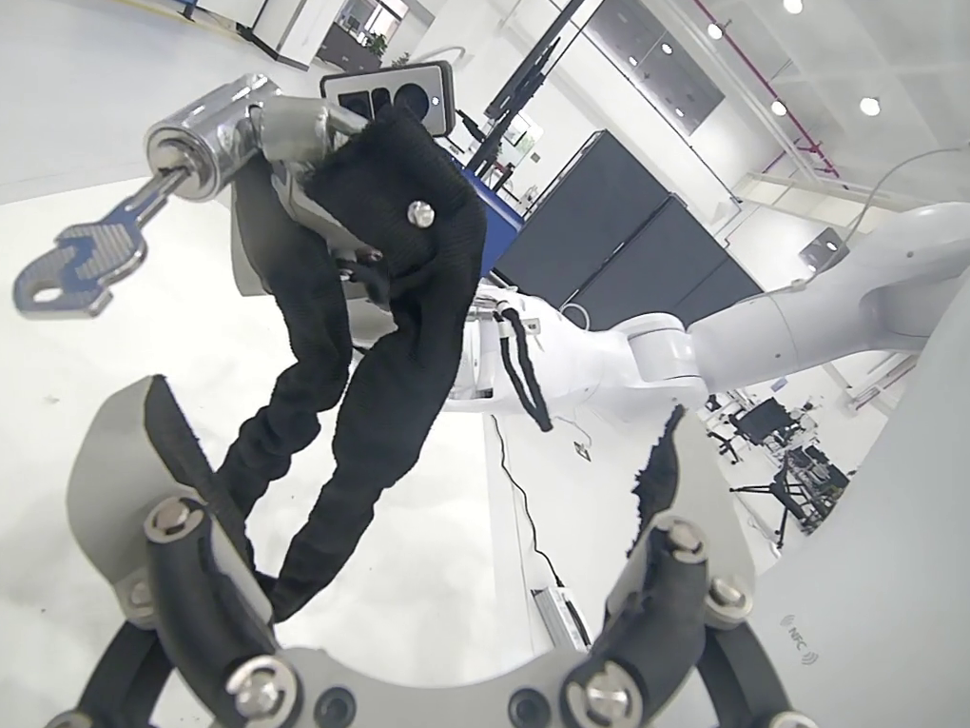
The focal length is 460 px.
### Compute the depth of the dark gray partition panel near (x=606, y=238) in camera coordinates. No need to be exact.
366 cm.

